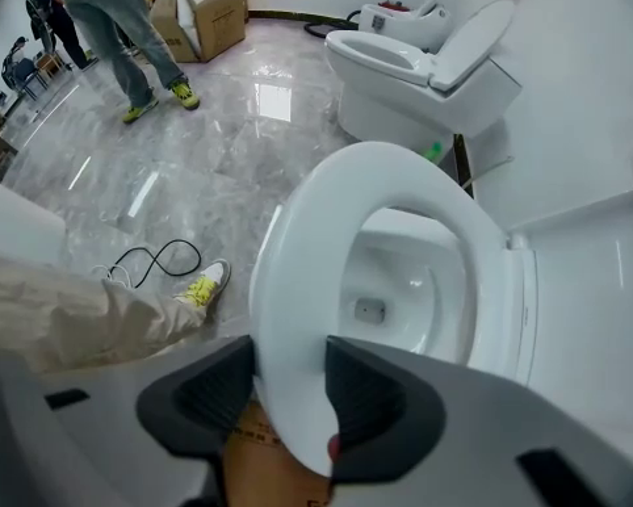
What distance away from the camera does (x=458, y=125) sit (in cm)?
60.5

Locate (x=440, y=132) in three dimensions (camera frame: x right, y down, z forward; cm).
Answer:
(54.1, -49.5, 69.4)

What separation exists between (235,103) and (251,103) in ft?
0.32

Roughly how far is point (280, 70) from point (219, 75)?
0.43m

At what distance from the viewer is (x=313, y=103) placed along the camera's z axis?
956 mm

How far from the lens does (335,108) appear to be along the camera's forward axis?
3.174 ft

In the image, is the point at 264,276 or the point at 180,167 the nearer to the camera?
the point at 264,276

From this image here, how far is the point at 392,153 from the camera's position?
140 millimetres

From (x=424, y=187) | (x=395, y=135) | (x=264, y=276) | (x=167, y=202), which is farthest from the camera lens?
(x=395, y=135)

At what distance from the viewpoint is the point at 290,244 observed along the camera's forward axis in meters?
0.11

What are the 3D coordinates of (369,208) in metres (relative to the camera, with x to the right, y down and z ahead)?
(0.036, -0.030, 0.131)

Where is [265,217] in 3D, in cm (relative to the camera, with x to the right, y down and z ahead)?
(-20.2, -14.5, 76.6)

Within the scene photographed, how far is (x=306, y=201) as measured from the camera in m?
0.11

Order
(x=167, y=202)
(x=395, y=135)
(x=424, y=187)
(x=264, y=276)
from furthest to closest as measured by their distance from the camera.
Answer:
(x=395, y=135) > (x=167, y=202) > (x=424, y=187) > (x=264, y=276)

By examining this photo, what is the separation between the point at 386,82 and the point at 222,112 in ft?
2.82

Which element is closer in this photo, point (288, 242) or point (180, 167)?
point (288, 242)

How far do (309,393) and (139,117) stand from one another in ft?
5.33

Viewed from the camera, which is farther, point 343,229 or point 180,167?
point 180,167

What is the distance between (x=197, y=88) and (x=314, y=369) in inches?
62.49

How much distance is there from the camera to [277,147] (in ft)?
2.78

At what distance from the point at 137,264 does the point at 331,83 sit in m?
1.51

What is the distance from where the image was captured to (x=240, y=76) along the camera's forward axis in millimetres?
961

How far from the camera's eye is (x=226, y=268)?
689mm
